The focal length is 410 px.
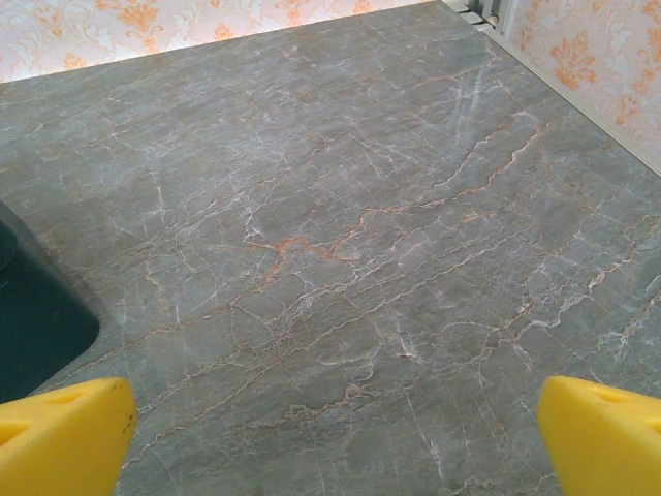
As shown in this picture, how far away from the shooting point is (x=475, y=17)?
408 millimetres

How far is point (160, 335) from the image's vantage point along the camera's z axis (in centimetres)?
18.1

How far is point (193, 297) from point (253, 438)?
0.07 metres

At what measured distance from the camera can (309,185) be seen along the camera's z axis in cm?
23.7

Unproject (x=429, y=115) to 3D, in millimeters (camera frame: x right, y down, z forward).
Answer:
(64, -88, 274)

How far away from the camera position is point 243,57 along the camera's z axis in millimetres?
348

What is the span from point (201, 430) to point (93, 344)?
0.07 metres

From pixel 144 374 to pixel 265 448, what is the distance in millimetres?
63

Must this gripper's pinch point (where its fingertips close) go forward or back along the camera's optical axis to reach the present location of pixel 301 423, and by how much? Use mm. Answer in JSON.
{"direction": "forward", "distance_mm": 60}

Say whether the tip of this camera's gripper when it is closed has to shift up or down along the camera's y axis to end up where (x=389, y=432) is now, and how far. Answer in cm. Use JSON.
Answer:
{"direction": "down", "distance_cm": 3.4}

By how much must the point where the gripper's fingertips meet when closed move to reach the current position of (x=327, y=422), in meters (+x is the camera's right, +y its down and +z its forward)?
(-0.003, 0.032, 0.060)

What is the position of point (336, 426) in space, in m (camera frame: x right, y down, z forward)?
(0.001, 0.068, 0.152)

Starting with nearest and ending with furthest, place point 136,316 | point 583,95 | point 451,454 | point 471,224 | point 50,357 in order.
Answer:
1. point 451,454
2. point 50,357
3. point 136,316
4. point 471,224
5. point 583,95

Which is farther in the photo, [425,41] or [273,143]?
[425,41]

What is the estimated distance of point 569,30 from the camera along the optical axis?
0.36 m

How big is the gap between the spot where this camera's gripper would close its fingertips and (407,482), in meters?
0.07

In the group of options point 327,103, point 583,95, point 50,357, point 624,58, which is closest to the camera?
point 50,357

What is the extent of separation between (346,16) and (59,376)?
1.296 feet

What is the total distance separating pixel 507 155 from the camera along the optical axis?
0.24 meters

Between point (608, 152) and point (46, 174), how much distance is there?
354 millimetres

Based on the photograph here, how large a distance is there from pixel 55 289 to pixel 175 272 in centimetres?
5.4

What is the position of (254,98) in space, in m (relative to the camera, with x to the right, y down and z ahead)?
(-0.060, -0.110, 0.303)

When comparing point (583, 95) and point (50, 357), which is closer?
point (50, 357)

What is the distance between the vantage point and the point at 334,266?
0.654 feet

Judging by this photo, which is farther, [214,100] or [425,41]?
[425,41]

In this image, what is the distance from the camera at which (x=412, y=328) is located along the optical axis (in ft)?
0.57

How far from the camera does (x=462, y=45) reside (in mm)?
334
